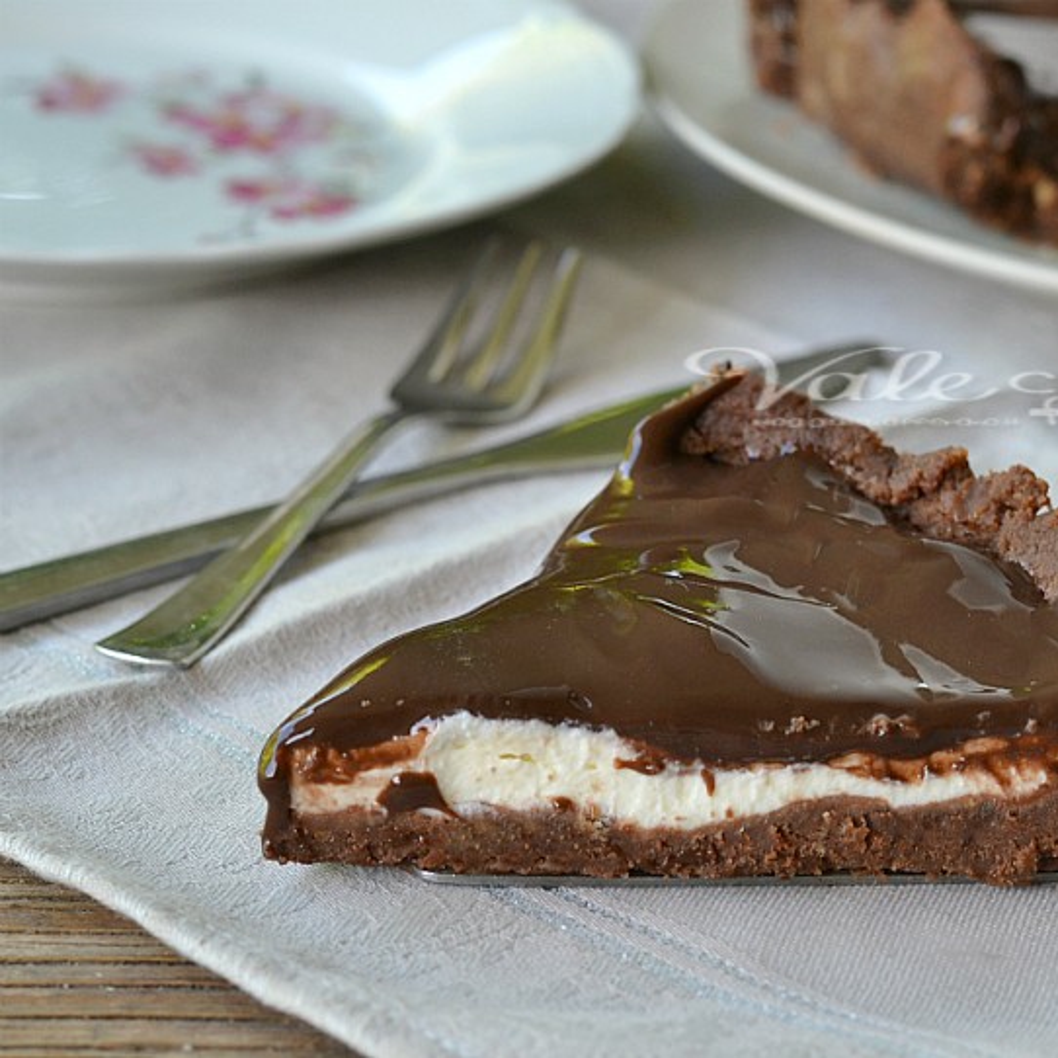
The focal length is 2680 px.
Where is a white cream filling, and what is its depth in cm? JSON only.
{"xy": [627, 789], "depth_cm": 32.5}
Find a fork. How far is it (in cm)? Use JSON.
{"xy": [414, 397], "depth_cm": 42.7}
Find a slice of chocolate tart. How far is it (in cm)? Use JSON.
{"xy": [783, 680], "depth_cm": 32.1}
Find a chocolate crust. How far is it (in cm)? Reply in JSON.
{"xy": [875, 838], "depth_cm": 32.6}
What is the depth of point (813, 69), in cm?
51.5
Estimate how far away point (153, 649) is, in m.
0.354
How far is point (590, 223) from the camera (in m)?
0.516
